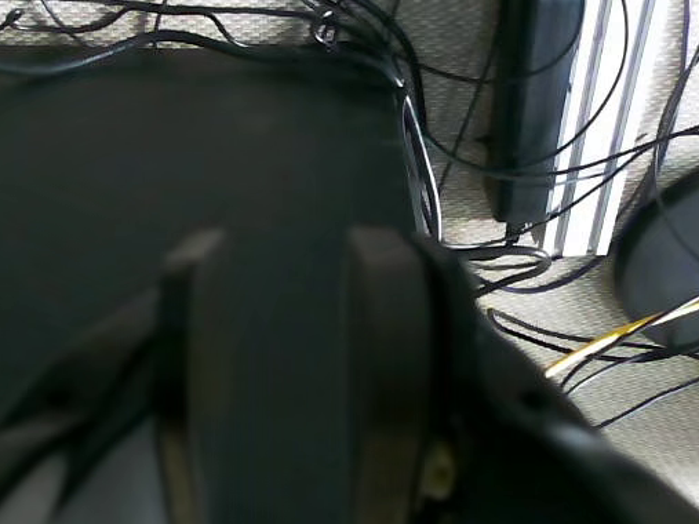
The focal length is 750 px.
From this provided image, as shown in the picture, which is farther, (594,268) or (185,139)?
(594,268)

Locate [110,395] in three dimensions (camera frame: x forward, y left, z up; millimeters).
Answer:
(82, 27, -15)

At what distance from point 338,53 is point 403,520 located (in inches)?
22.62

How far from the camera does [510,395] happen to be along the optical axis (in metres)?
0.087

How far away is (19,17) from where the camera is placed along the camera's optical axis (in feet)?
2.086

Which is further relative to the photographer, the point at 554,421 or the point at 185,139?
the point at 185,139

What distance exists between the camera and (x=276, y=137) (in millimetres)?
507

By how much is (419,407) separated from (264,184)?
1.229 feet

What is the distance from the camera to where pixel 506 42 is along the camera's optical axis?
62.9 cm

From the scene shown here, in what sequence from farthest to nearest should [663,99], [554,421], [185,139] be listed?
[663,99] > [185,139] > [554,421]

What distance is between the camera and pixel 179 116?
528 millimetres

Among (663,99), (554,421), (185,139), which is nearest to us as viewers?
(554,421)

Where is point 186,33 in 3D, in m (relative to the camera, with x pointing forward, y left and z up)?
(0.632, 0.136, 0.187)

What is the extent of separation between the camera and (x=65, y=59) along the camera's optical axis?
609 mm

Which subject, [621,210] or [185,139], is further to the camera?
[621,210]

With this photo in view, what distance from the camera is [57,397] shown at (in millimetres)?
81

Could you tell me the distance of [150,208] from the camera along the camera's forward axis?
1.395 feet

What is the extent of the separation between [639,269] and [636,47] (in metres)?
0.231

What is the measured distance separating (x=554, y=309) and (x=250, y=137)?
1.467ft

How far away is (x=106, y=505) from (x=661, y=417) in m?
0.925

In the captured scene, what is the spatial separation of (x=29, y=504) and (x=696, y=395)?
3.055 feet

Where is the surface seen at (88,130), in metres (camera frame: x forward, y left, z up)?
(0.503, 0.176, 0.088)

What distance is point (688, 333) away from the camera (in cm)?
80.8
